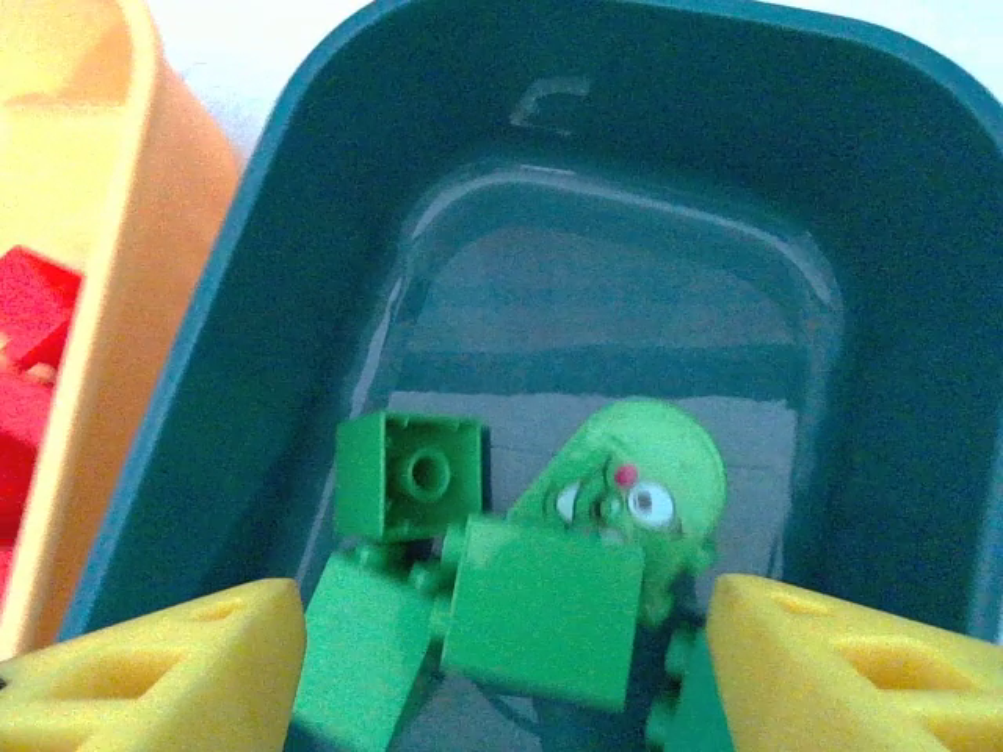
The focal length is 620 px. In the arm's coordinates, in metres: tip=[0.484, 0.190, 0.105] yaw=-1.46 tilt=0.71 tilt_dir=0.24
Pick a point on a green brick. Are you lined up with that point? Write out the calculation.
Green brick: at (541, 611)
Where the gripper would land if lowered vertically: (525, 586)
Error right in the picture ≈ 0.002 m
Error up in the picture ≈ -0.005 m
Picture right, in the arm's axes = (cos(yaw), sin(yaw)) = (cos(-1.46), sin(-1.46)) = (0.111, -0.994)
Picture up, in the arm's axes = (-sin(yaw), cos(yaw)) = (0.994, 0.111)
Move = error right × picture right + error up × picture up = 0.002 × (0.111, -0.994) + (-0.005) × (0.994, 0.111) = (-0.005, -0.003) m
Goal = tip + move = (0.484, 0.190) + (-0.005, -0.003) = (0.479, 0.187) m
Length of the move = √((-0.005)² + (-0.003)²) = 0.006 m
Lined up (within 0.02 m)? 0.006 < 0.02, so yes
